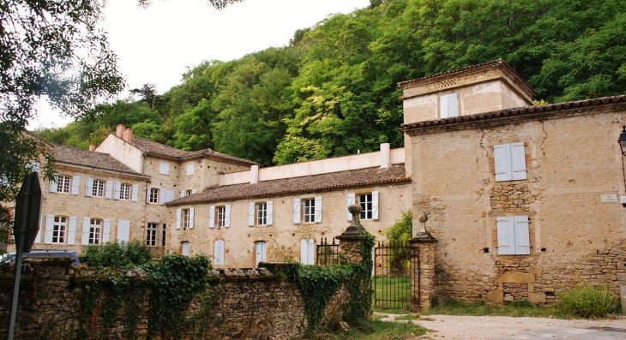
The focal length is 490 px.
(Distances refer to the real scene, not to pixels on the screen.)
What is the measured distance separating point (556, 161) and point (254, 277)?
10334mm

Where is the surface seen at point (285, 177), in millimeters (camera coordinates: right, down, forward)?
(-1727, 478, 30312)

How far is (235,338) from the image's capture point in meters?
7.93

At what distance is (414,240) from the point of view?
14.6 m

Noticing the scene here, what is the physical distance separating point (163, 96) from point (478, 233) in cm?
4982

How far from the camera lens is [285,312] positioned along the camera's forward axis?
905cm

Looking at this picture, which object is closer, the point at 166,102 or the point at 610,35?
the point at 610,35

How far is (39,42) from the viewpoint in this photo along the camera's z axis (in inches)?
252

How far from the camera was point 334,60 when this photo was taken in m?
41.4

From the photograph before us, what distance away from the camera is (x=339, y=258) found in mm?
11602

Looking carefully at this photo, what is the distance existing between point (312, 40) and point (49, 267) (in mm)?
44956

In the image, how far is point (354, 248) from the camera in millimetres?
11461

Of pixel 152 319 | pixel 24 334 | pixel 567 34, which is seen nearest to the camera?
pixel 24 334

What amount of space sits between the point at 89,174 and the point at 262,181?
11.2 metres

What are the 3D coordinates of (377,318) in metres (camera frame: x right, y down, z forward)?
(1.57, 3.59, 11.84)

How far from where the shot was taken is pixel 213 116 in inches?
1903

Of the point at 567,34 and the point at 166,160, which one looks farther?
the point at 166,160

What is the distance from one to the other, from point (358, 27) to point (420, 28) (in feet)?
20.6

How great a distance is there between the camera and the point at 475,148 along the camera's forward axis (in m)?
15.6

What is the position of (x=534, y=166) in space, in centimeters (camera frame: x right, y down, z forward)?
(665, -10, 1469)

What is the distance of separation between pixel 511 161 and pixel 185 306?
11357mm

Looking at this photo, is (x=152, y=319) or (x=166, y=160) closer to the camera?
(x=152, y=319)

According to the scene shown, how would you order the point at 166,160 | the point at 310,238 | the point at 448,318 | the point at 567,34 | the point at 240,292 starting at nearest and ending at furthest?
the point at 240,292, the point at 448,318, the point at 310,238, the point at 567,34, the point at 166,160
